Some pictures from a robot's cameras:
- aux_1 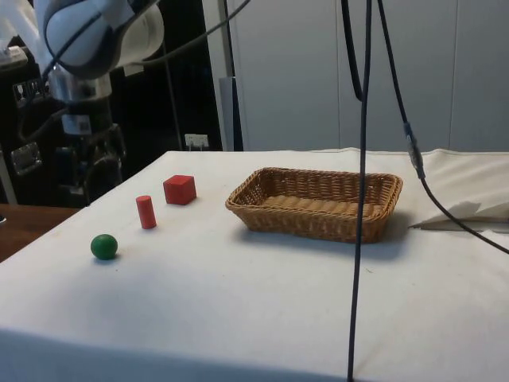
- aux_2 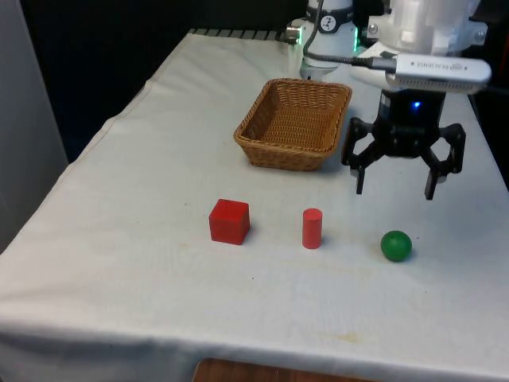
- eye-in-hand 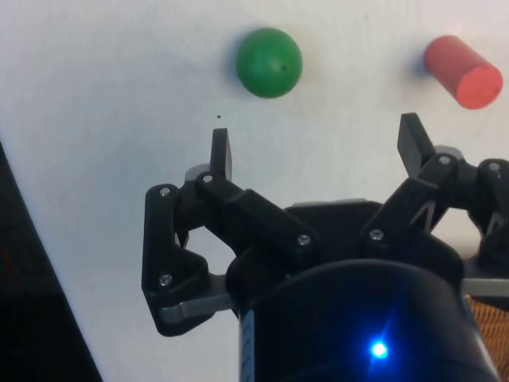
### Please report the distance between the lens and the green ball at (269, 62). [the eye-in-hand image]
roughly 0.300 m

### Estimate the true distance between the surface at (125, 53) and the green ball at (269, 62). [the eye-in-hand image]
roughly 0.105 m

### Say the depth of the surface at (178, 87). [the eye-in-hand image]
roughly 0.350 m

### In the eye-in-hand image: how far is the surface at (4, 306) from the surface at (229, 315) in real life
roughly 1.384 m

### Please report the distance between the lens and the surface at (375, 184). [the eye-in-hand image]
roughly 0.404 m

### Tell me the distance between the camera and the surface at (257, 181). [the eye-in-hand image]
roughly 0.399 m

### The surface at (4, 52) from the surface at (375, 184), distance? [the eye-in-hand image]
roughly 0.294 m

